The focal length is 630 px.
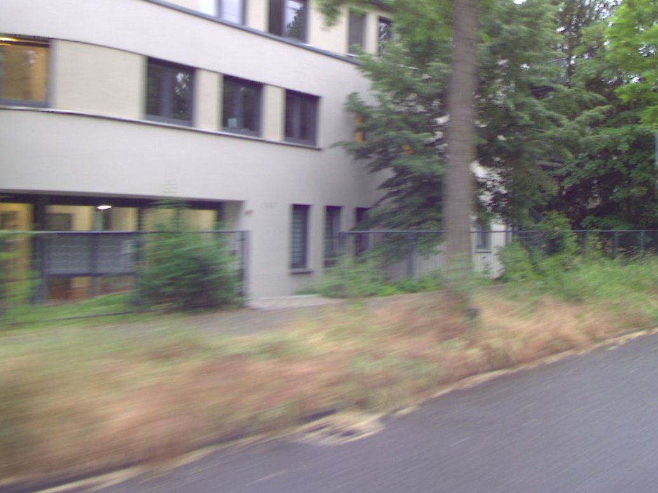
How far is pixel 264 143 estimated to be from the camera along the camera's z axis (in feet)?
50.4

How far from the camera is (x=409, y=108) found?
52.0 feet

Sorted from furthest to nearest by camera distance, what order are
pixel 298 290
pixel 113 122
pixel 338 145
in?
1. pixel 338 145
2. pixel 298 290
3. pixel 113 122

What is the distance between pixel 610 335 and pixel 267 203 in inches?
352

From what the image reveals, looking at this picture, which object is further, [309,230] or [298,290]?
[309,230]

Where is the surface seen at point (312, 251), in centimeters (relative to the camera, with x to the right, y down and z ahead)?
(-45, 13, 1679)

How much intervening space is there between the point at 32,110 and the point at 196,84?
12.0 feet

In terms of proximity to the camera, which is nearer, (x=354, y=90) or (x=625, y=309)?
(x=625, y=309)

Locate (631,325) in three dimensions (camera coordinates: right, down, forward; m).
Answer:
(4.46, 1.12, 9.59)

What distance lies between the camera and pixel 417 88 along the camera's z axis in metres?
14.3

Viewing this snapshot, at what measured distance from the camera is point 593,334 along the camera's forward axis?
28.6 ft

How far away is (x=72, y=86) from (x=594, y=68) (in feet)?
58.6

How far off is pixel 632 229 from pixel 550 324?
54.9 ft

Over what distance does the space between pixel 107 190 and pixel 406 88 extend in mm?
6890

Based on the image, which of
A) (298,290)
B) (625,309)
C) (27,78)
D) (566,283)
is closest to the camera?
(625,309)

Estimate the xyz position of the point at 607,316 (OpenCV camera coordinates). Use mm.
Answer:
(3942, 951, 9177)

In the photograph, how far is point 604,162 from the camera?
81.8 ft

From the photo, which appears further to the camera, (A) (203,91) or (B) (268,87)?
(B) (268,87)

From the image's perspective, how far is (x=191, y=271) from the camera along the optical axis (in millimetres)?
9344

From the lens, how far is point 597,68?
22.4 meters

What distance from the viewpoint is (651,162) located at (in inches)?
875

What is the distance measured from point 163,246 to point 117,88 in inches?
187

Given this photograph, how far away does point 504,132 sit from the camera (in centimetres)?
1521
